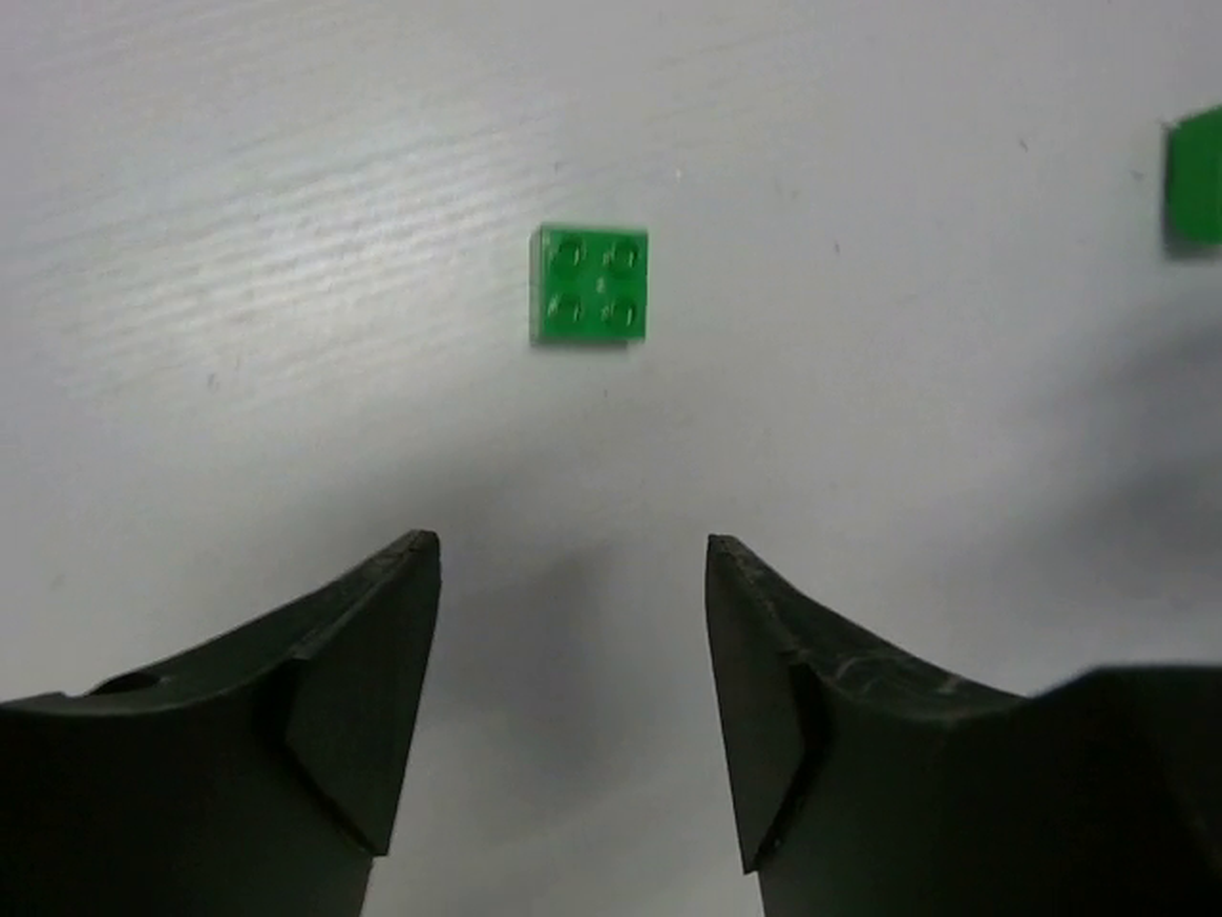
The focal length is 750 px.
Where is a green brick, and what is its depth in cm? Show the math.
Location: (587, 272)
Opposite edges: (531, 283), (646, 283)
Size in pixels = 646 − 531 = 115 px
True size ≈ 3.3 cm
Depth = focal length × true size / size in pixels = 750 × 3.3 / 115 = 21.5 cm
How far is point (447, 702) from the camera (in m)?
0.237
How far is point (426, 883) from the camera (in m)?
0.242
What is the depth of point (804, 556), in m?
0.261
